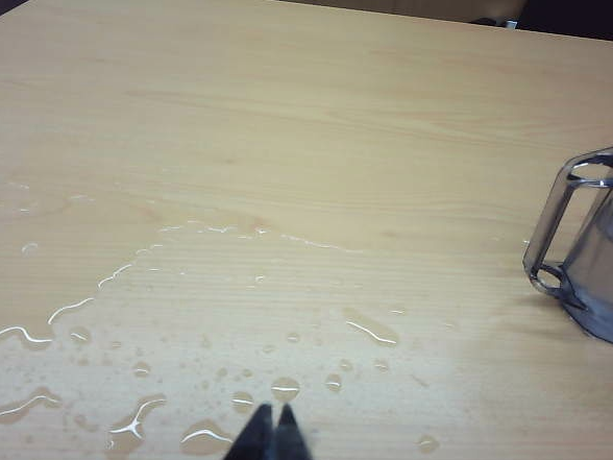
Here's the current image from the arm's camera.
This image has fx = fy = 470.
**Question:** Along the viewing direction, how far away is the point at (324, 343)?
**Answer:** 257 mm.

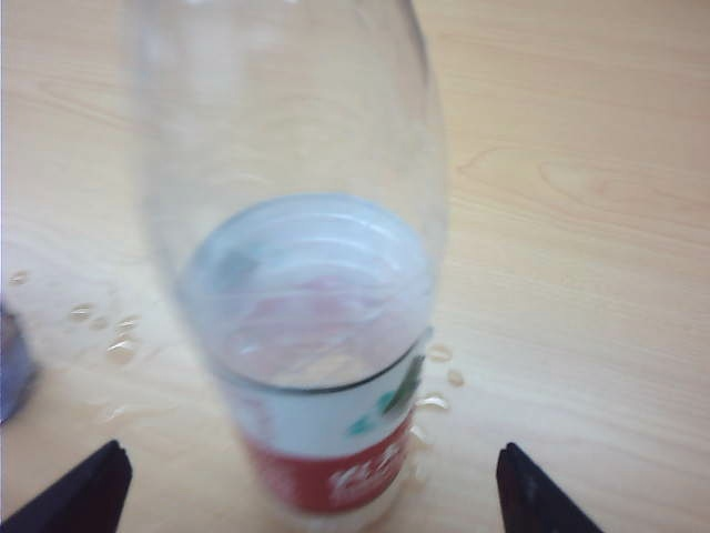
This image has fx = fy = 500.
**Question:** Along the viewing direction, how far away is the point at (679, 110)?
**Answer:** 430 mm.

